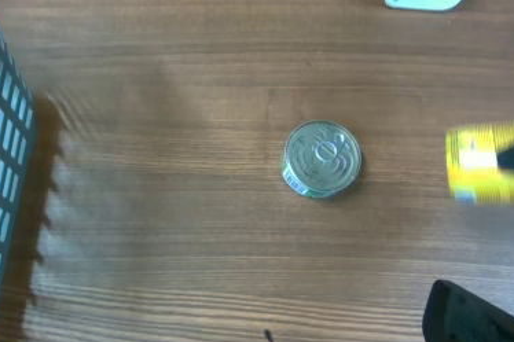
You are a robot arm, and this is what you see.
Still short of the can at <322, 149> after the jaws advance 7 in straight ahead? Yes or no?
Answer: yes
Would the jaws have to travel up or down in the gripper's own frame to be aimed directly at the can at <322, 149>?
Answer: down
